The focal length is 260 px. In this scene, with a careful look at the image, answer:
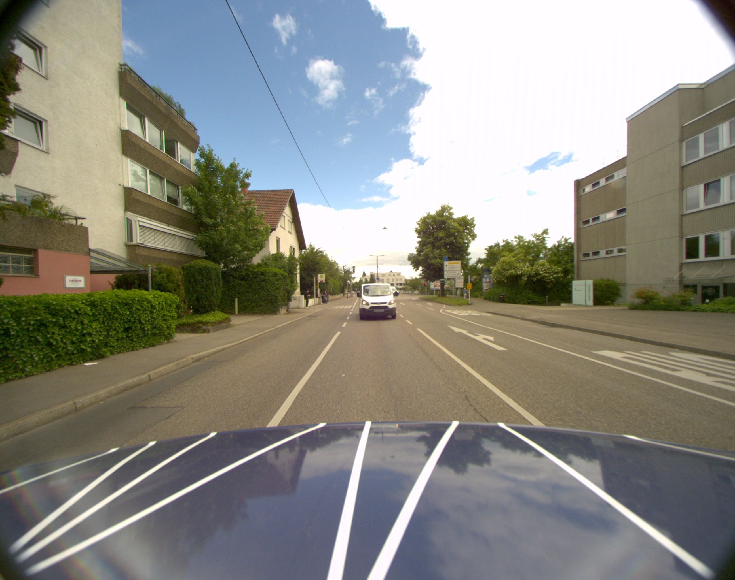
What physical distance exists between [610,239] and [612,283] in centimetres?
691

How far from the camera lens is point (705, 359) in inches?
246

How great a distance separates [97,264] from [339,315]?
11816 millimetres

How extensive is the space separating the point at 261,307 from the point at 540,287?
26075 millimetres

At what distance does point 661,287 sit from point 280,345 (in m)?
26.0

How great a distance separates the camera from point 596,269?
24.1 meters

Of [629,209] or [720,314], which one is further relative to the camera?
[629,209]

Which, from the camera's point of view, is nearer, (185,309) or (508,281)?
(185,309)

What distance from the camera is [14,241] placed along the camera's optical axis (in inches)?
261

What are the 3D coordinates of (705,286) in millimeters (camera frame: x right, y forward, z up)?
(21204, 16269, 382)

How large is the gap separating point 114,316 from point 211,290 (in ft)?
14.6

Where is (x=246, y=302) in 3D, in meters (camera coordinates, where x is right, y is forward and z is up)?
(-8.21, 17.31, -0.65)

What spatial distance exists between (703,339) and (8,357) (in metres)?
16.9

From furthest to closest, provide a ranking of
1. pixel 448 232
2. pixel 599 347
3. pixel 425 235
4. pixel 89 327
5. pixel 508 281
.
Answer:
pixel 425 235, pixel 448 232, pixel 508 281, pixel 599 347, pixel 89 327

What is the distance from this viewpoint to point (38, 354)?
4830mm

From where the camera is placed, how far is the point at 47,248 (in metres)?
7.32

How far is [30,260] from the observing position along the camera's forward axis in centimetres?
705

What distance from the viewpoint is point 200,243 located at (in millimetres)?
15171

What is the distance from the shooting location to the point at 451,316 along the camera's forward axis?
18351mm

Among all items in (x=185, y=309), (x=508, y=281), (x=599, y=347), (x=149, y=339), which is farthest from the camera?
(x=508, y=281)

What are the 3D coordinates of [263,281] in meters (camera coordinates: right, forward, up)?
(-7.07, 17.31, 0.79)

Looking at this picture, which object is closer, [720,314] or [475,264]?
[720,314]

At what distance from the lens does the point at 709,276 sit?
16.1 m
